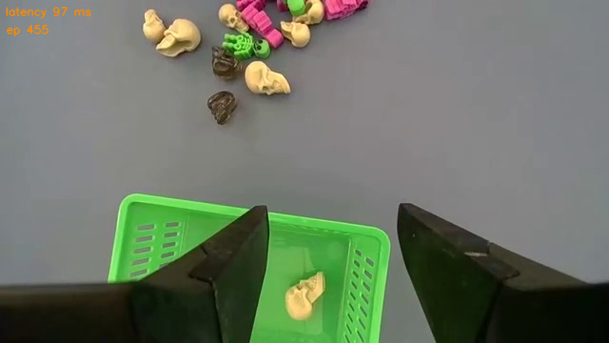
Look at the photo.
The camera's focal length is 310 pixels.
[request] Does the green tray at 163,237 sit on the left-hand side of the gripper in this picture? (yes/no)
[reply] Yes
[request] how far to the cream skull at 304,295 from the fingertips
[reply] About 11.0 centimeters
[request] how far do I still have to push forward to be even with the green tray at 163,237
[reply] About 8.2 centimeters
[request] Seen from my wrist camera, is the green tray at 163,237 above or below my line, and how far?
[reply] Down 5.9 centimeters
